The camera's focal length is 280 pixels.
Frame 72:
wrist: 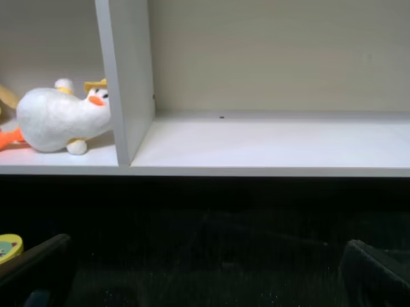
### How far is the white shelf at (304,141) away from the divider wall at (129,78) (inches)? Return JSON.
{"answer_in": 9.5}

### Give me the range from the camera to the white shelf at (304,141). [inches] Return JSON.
{"answer_in": 15.0}

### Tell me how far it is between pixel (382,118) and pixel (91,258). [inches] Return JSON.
{"answer_in": 18.7}

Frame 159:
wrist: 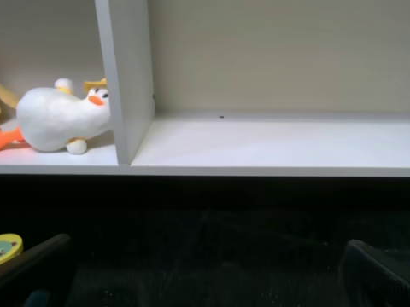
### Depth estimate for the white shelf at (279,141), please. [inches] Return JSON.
{"answer_in": 15.0}

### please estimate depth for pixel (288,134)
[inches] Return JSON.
{"answer_in": 15.7}

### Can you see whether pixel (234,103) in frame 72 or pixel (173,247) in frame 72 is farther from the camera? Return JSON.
{"answer": "pixel (234,103) in frame 72"}

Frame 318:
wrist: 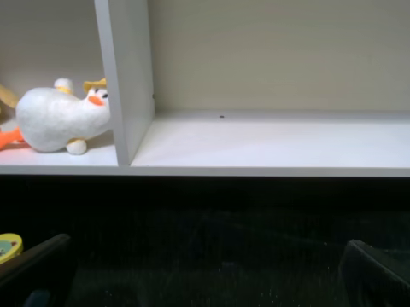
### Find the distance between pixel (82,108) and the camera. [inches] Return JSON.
{"answer_in": 13.2}

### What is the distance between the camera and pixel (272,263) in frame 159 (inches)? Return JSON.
{"answer_in": 11.8}

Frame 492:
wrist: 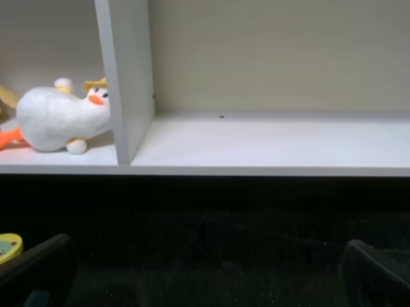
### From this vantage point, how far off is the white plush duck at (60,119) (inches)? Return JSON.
{"answer_in": 12.8}

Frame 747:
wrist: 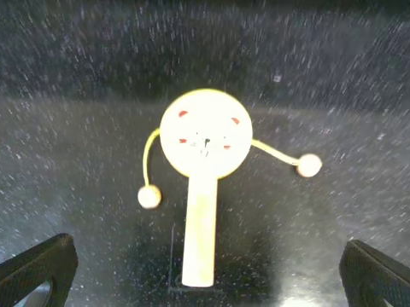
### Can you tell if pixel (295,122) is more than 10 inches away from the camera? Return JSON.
{"answer": false}

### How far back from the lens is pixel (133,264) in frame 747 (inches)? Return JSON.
{"answer_in": 6.1}

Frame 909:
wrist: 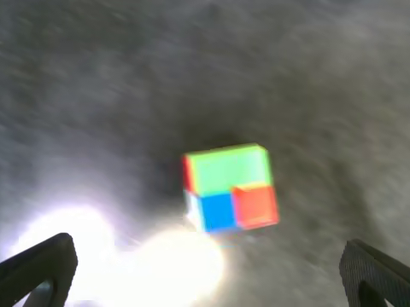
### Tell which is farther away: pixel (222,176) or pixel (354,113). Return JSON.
{"answer": "pixel (354,113)"}

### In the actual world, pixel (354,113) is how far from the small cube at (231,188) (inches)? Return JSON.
{"answer_in": 6.0}

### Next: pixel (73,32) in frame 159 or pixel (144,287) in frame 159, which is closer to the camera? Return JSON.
{"answer": "pixel (144,287) in frame 159"}

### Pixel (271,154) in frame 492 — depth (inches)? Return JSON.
{"answer_in": 13.6}

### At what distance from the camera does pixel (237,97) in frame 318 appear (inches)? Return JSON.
{"answer_in": 18.5}

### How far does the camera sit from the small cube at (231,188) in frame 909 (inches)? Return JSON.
{"answer_in": 7.5}

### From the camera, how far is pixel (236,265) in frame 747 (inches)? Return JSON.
{"answer_in": 6.1}

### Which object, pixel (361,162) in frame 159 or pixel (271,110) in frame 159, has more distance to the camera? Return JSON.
{"answer": "pixel (271,110) in frame 159"}

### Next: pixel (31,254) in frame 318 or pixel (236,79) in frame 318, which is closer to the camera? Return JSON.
{"answer": "pixel (31,254) in frame 318"}

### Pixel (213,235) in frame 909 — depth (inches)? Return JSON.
{"answer_in": 9.2}

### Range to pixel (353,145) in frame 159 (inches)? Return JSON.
{"answer_in": 14.6}

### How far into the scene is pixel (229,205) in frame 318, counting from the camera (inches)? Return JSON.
{"answer_in": 15.1}

